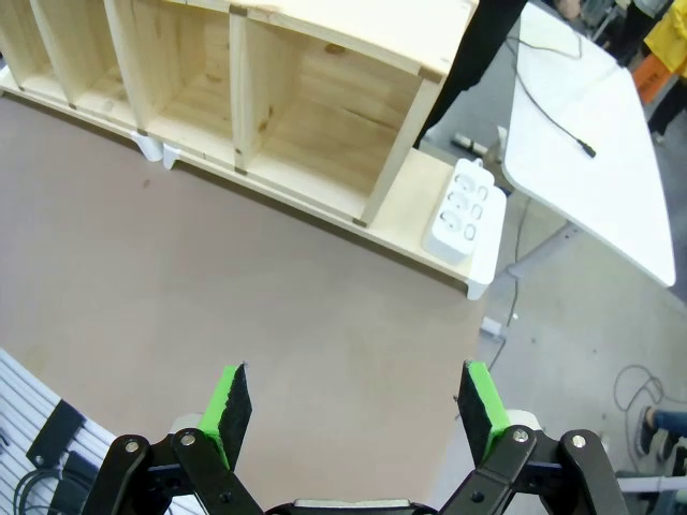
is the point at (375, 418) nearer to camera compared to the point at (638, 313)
Yes.
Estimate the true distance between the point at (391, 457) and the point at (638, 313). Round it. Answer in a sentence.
distance from the point at (391, 457) to the point at (638, 313) is roughly 2.20 m
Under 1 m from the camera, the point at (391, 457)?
Yes.
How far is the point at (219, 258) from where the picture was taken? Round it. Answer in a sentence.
The point at (219, 258) sits 0.55 m from the camera.
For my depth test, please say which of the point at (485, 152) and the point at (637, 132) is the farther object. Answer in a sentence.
Depth comparison of the point at (485, 152) and the point at (637, 132): the farther is the point at (485, 152).
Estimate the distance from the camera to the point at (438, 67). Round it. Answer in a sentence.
From the viewpoint of this photo, the point at (438, 67) is 0.30 m away.
